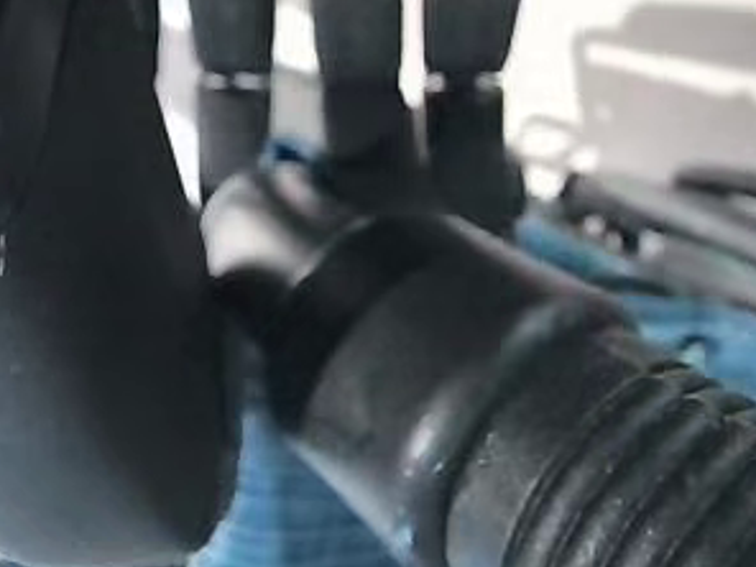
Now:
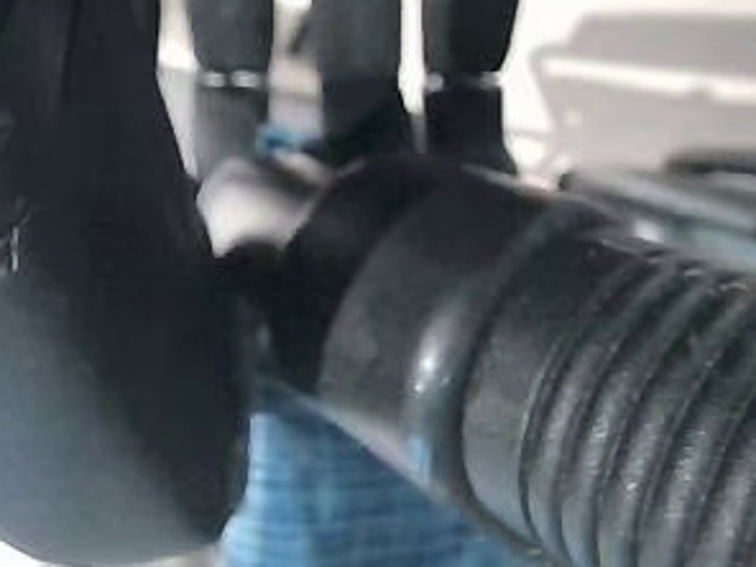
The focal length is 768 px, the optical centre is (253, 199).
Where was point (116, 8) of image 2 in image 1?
on the gripper
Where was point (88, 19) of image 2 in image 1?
on the gripper
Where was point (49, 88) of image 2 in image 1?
on the gripper
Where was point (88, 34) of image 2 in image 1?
on the gripper
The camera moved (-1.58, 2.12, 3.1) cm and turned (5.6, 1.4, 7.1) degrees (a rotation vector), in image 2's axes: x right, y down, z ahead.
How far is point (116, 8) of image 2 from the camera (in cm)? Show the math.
Same point in image 1: it moves with the camera, so can't triangulate
Estimated depth ~ 7.1 cm
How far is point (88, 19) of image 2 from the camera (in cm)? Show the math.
Same point in image 1: it moves with the camera, so can't triangulate
Estimated depth ~ 6.7 cm
